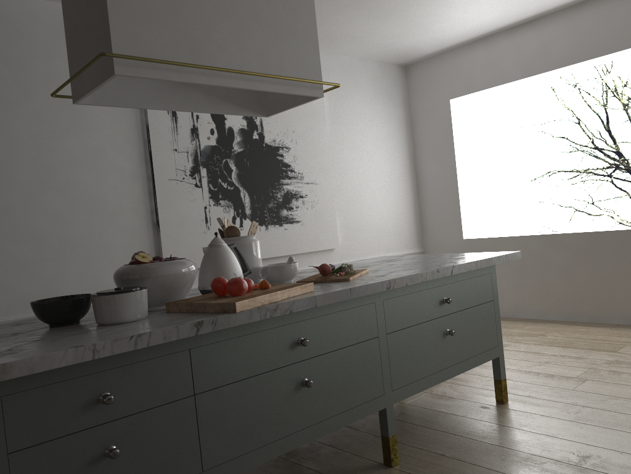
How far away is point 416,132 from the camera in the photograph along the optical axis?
17.1ft

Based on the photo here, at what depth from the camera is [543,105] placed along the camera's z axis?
4.70m

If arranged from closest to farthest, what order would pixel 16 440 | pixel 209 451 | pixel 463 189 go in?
pixel 16 440 < pixel 209 451 < pixel 463 189

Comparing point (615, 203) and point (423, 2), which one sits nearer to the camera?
point (423, 2)

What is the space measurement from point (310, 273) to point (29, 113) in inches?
72.2

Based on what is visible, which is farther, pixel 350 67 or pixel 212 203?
pixel 350 67

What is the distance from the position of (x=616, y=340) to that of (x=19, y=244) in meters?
3.66

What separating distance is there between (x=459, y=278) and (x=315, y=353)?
2.91ft

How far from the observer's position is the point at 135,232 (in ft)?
11.1

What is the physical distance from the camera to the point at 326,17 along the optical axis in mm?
3799

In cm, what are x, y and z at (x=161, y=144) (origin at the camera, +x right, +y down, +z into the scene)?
(-98, -59, 349)

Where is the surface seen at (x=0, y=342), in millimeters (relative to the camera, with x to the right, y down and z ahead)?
(-832, 278, 1445)

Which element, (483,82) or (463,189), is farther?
(463,189)

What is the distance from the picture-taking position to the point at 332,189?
4.46 metres

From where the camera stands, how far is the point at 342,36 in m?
4.22

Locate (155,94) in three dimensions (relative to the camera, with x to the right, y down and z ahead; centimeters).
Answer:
(-65, -58, 223)

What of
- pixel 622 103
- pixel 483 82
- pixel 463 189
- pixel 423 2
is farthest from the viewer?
pixel 463 189

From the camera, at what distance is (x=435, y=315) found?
230 centimetres

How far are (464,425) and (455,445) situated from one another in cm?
22

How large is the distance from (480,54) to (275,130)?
1946 mm

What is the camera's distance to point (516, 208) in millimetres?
4969

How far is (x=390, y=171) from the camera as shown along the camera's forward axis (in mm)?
5022

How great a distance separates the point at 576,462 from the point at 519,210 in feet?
10.8
